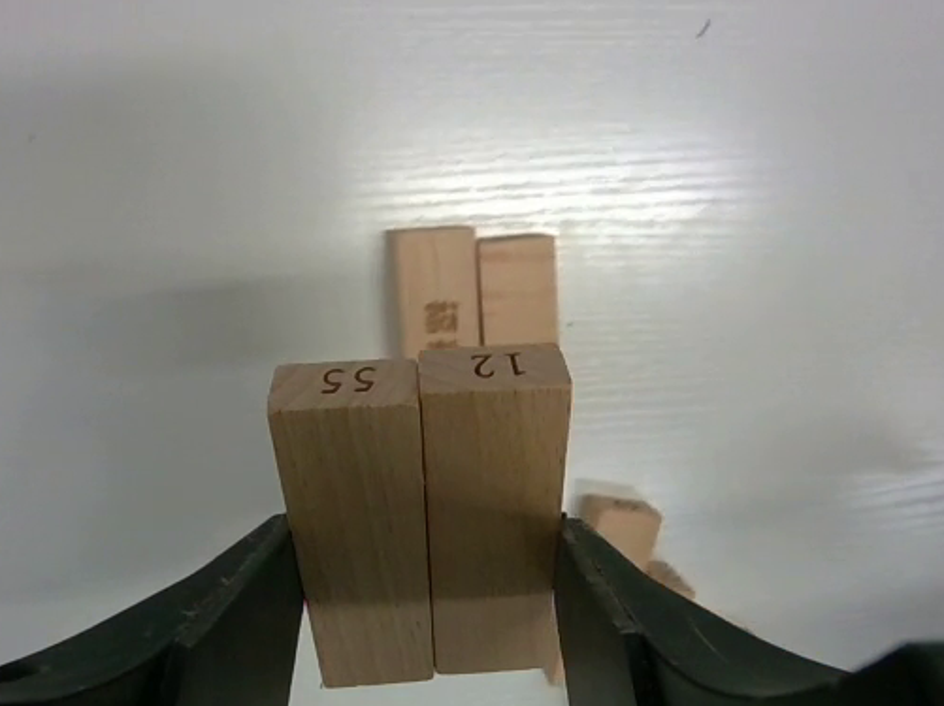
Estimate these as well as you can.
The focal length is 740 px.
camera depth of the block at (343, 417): 12 cm
